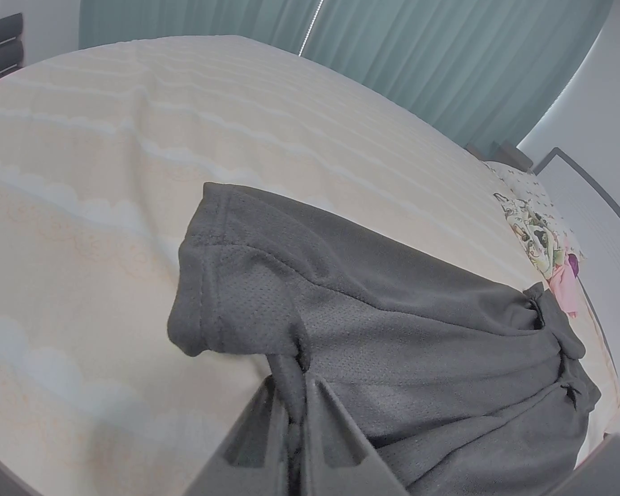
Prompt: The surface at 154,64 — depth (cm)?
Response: about 25.9 cm

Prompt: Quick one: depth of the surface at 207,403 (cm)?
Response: about 7.1 cm

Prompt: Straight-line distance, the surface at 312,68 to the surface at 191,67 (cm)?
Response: about 58.8 cm

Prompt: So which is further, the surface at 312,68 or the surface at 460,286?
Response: the surface at 312,68

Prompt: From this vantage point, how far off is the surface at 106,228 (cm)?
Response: about 9.2 cm

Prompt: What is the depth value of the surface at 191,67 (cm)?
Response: about 29.1 cm

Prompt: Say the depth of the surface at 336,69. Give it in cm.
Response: about 121.5 cm

